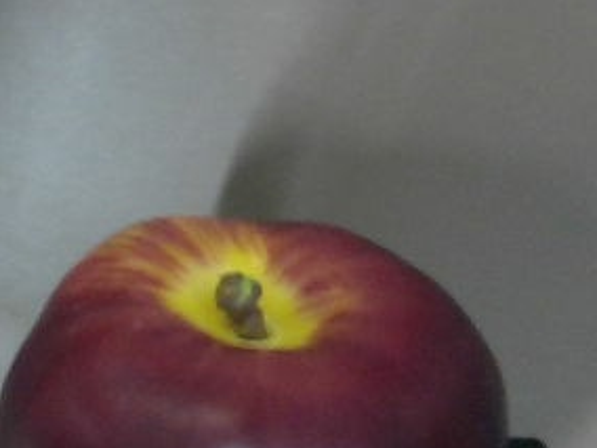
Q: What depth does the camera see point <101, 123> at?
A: It's roughly 188 mm from the lens.
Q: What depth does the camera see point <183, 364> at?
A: It's roughly 128 mm from the lens.
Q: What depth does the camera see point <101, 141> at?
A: It's roughly 190 mm from the lens.
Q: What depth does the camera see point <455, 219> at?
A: It's roughly 193 mm from the lens.
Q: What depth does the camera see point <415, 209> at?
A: It's roughly 192 mm from the lens.
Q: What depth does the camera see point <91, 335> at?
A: It's roughly 133 mm from the lens.
